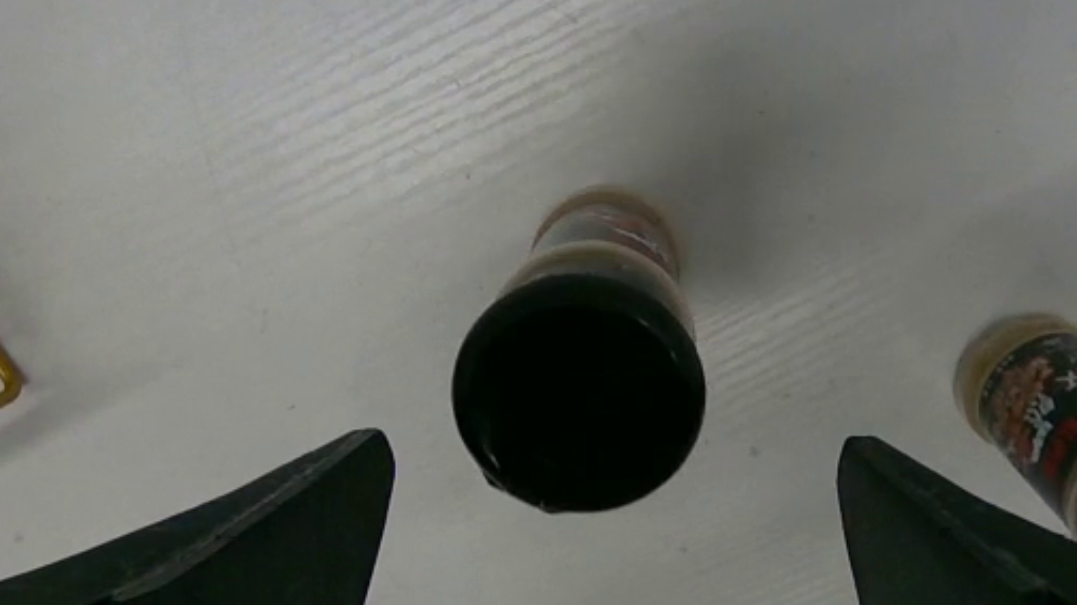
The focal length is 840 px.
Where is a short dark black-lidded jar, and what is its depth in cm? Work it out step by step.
Pixel: (580, 383)
Edge pixels: (454, 381), (690, 330)
Span in pixels = sqrt((690 - 454)**2 + (381 - 330)**2) = 241 px
Real span ~ 3.8 cm
Distance from the camera = focal length * real span / span in pixels = 840 * 3.8 / 241 = 13.2 cm
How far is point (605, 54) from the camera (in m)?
0.211
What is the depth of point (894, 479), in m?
0.120
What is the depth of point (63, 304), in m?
0.233
